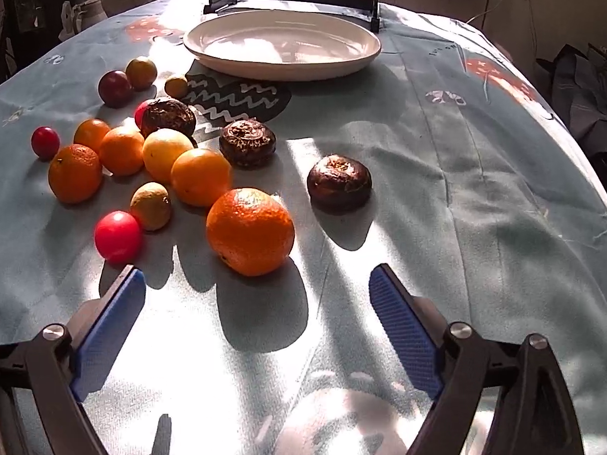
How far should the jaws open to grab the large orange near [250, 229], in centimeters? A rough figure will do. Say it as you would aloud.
Four centimetres

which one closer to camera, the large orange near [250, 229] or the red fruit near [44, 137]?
The large orange

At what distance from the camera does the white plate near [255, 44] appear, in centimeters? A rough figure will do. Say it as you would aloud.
Forty centimetres

